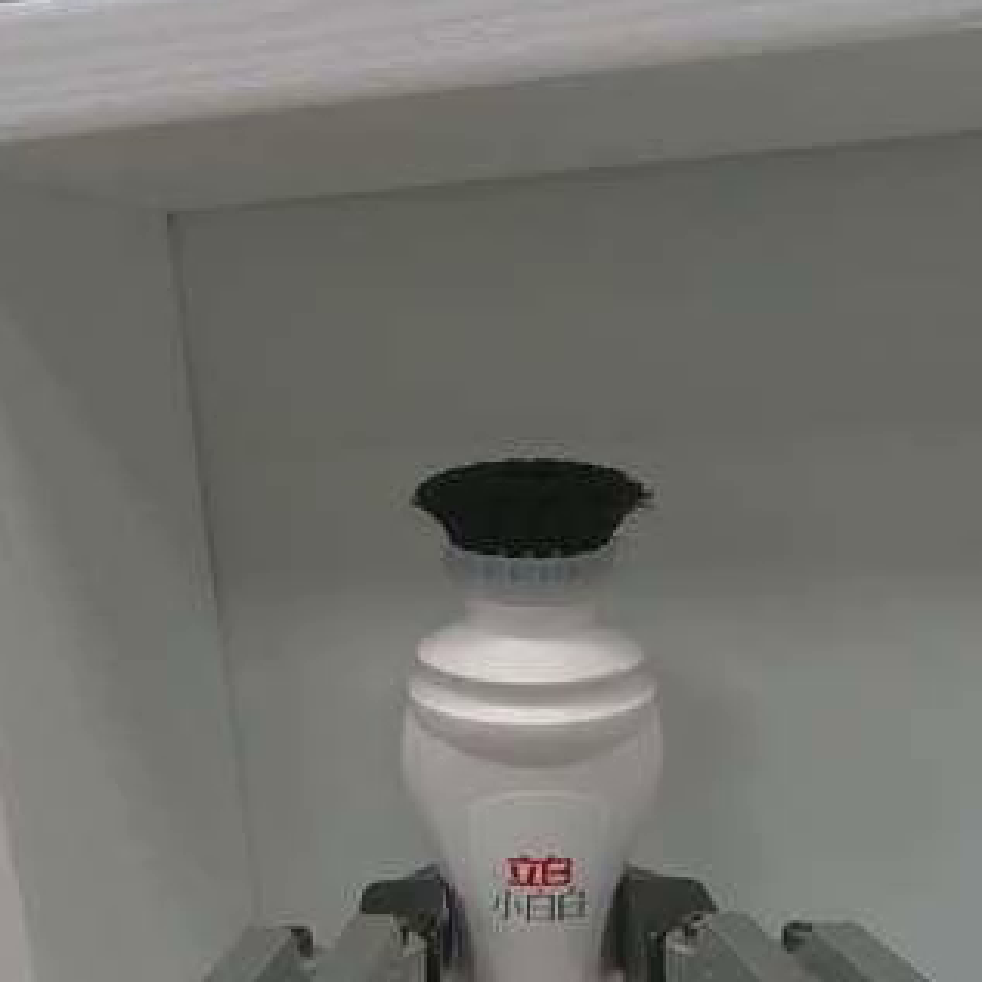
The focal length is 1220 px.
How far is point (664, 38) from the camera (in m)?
0.15
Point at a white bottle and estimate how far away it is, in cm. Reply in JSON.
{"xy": [531, 726], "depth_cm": 18.9}
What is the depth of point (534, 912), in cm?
20.1
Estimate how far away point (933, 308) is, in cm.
23.7
